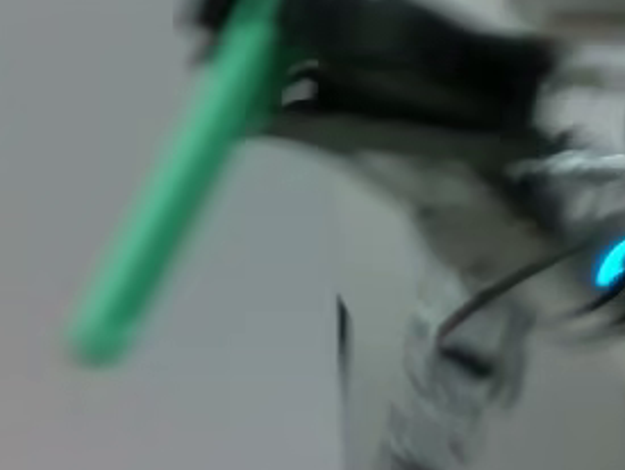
pixel 398,266 distance to camera: 98.9 inches
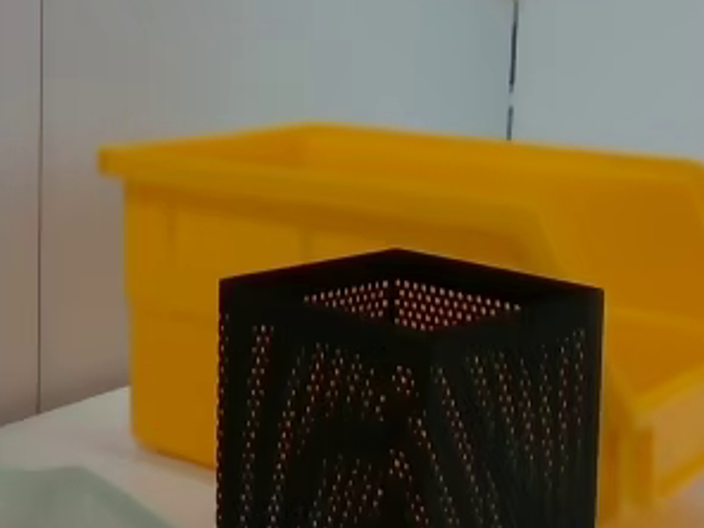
pixel 455,36 distance to camera: 33.6 inches
